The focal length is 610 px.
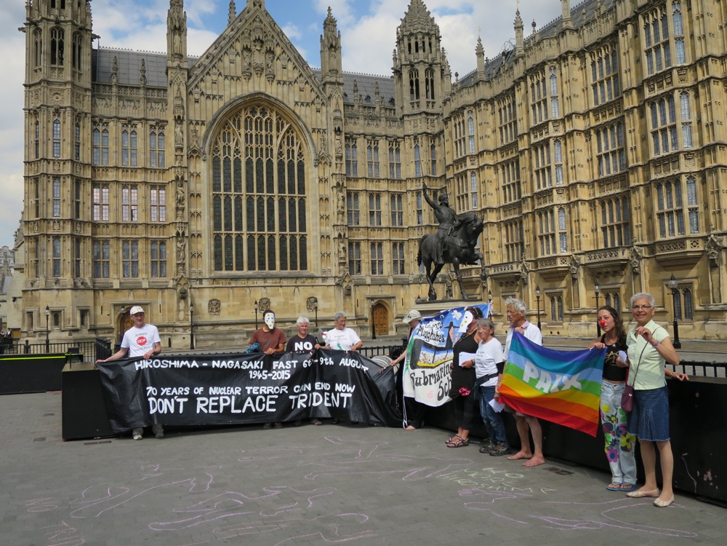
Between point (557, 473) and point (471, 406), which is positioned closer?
point (557, 473)

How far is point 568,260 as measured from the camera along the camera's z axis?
35.7 metres

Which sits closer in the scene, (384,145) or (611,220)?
(611,220)

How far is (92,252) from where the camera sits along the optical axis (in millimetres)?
40188

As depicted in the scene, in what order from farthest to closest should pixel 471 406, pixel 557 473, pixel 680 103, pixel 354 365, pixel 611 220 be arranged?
pixel 611 220 → pixel 680 103 → pixel 354 365 → pixel 471 406 → pixel 557 473

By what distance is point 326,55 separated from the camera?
45781 millimetres

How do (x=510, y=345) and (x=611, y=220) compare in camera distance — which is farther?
(x=611, y=220)

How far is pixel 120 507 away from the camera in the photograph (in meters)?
7.02

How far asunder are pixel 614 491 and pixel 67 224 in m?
38.5

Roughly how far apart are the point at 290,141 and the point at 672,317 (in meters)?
28.2

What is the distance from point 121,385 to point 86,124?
112ft

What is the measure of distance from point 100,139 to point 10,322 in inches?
1859

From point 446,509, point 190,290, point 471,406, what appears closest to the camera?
point 446,509

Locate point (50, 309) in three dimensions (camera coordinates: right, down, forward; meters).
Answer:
(-19.30, 2.22, 37.62)

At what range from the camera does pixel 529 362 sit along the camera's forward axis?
8.82 metres

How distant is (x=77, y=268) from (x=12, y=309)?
156 feet

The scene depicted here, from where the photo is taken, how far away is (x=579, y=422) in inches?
314

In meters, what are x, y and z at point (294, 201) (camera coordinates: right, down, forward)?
(-5.09, -5.25, 44.78)

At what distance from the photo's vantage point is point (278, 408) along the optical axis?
11.8 metres

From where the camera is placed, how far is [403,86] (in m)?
48.7

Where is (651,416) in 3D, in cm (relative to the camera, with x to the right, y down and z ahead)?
(318, 157, 672)

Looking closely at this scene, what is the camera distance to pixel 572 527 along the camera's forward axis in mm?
6113

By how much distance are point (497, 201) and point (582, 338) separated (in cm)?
1270
